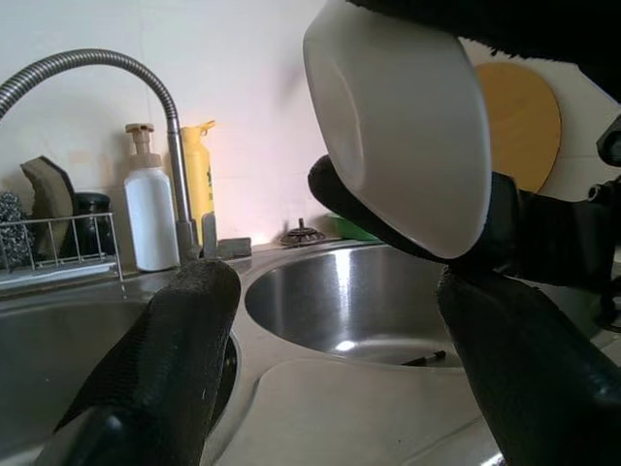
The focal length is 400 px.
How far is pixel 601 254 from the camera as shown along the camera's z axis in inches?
4.60

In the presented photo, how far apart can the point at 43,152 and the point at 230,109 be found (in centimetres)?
25.6

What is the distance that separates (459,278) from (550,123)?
2.108 ft

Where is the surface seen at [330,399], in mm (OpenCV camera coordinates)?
(10, 103, 243)

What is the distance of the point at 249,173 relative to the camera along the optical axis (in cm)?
63.3

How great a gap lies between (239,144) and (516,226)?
0.554m

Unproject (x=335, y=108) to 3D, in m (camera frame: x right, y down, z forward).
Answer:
(0.005, -0.027, 0.084)

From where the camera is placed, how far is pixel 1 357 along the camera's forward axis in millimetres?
402

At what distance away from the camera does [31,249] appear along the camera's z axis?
44.9 centimetres

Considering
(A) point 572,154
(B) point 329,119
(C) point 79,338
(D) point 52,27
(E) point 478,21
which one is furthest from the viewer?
(A) point 572,154

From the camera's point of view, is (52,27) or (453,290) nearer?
(453,290)

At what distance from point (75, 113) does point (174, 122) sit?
0.506ft

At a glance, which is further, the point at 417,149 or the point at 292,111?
the point at 292,111

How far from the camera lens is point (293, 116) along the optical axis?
66.6 centimetres

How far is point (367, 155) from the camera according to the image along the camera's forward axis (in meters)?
0.080

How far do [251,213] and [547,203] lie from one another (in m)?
0.550

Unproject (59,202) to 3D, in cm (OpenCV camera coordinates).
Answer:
(-28.5, -3.5, 43.9)

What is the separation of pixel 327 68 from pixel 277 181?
589 mm

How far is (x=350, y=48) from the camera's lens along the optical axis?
7.4 centimetres

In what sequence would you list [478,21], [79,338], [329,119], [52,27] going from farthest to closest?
[52,27] > [79,338] > [329,119] > [478,21]

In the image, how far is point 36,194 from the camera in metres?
0.450

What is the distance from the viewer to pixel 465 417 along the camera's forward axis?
0.703 feet
